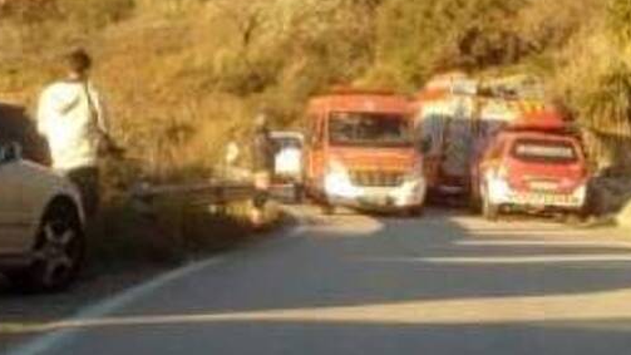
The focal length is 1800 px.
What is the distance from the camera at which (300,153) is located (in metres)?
38.0

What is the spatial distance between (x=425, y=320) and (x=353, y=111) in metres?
23.2

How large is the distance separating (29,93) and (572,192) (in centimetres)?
2142

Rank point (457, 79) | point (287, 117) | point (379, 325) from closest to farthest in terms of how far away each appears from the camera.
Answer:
point (379, 325) < point (457, 79) < point (287, 117)

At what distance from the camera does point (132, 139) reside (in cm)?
3144

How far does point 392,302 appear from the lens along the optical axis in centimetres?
1370

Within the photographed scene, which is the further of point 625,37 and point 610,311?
point 625,37

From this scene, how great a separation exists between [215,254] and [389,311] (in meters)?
6.82

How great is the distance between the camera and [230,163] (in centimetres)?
3689

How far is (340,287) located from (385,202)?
62.0 ft

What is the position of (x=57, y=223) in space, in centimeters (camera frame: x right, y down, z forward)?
(-199, 36, 1384)

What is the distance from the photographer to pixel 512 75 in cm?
4882

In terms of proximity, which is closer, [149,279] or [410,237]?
[149,279]

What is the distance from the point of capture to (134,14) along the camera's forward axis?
76144mm

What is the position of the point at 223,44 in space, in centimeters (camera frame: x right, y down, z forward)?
(-334, -486, 6553)

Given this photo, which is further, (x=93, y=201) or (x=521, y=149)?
(x=521, y=149)

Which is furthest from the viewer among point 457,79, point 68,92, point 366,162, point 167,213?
point 457,79

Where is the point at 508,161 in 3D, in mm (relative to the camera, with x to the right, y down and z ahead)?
(3617, -307, 33762)

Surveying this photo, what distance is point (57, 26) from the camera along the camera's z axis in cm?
7150

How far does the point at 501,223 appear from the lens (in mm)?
32634

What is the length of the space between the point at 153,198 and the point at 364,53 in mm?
42189

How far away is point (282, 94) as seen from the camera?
188ft

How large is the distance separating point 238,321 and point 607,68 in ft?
94.4
